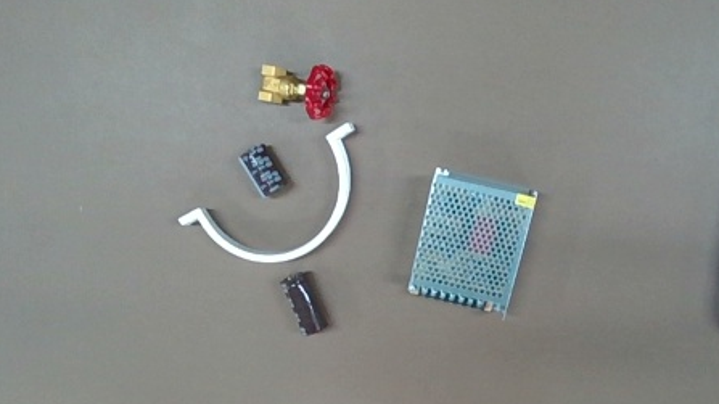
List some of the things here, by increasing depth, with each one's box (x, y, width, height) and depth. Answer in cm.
- brass valve: [257, 64, 81, 57]; 59.5 cm
- black capacitor: [240, 143, 48, 55]; 60.8 cm
- white curved handle: [179, 122, 176, 142]; 62.1 cm
- black capacitor: [281, 272, 47, 63]; 63.4 cm

